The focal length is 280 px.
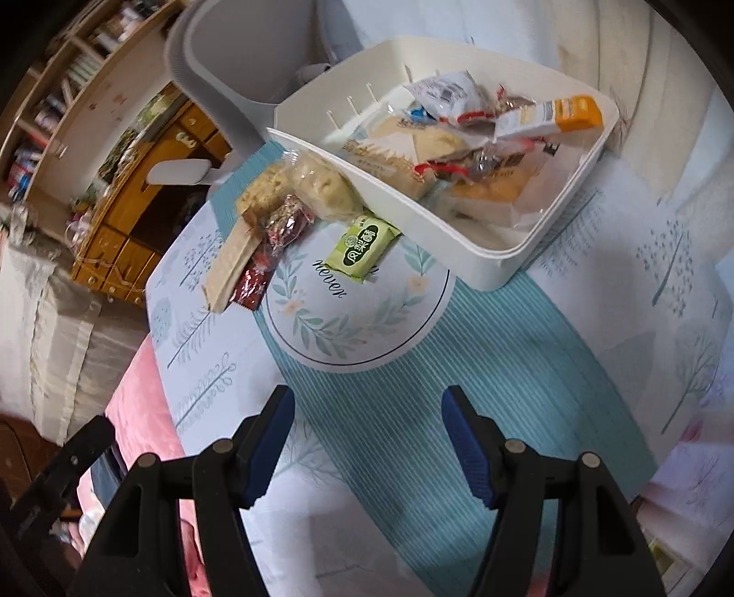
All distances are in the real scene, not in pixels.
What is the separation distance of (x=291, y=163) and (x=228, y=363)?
224 mm

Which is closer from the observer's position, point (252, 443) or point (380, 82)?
point (252, 443)

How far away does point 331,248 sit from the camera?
0.28 meters

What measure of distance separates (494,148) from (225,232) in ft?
1.17

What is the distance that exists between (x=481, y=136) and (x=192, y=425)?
48.6cm

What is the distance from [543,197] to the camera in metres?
0.15

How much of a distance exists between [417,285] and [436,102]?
0.688 feet

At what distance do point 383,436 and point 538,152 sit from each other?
0.26 m

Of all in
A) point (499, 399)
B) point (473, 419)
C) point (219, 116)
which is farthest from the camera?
point (219, 116)

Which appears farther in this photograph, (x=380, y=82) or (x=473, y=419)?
(x=380, y=82)

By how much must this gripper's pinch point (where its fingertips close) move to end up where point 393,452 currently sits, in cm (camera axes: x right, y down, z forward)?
(2.0, 7.4, 8.1)

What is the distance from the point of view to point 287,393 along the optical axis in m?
0.11

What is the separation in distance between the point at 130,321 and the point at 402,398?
58.96 inches

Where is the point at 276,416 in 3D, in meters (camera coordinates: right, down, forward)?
(-0.034, 0.038, 0.097)

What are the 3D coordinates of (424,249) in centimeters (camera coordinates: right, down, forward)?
(5.1, -6.1, 24.7)

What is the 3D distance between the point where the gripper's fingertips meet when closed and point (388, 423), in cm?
10.4

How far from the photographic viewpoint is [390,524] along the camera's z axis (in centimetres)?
19.2

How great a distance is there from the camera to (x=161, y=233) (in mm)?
1080

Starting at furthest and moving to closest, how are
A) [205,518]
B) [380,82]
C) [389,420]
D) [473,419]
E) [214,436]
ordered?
[380,82] → [214,436] → [389,420] → [473,419] → [205,518]

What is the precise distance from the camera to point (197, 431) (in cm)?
28.6

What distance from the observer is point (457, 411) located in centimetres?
9.8

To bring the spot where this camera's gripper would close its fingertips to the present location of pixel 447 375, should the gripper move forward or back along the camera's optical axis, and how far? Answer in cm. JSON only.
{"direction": "forward", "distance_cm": 8.3}

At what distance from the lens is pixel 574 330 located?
0.606 ft

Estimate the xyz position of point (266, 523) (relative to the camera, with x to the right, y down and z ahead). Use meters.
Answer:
(-0.108, 0.221, 0.226)

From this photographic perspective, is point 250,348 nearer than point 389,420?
No

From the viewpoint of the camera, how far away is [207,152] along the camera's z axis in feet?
2.71

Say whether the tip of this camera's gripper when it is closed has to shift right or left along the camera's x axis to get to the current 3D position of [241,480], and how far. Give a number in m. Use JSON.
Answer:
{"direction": "left", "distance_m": 0.038}
